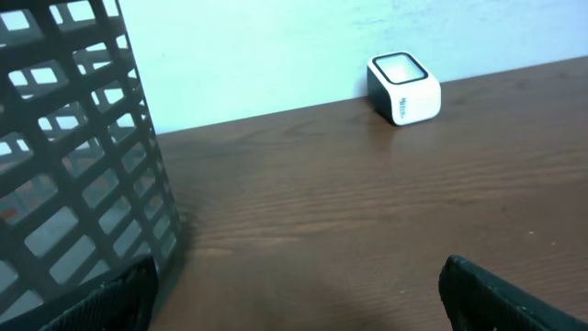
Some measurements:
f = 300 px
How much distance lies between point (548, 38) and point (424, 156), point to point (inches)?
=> 18.3 in.
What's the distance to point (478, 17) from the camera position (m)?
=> 0.564 m.
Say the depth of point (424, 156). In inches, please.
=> 16.1 in.
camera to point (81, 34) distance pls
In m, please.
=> 0.165 m.
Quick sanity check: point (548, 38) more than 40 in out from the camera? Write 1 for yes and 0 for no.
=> 0
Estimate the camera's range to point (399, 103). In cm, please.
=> 46.7 cm.
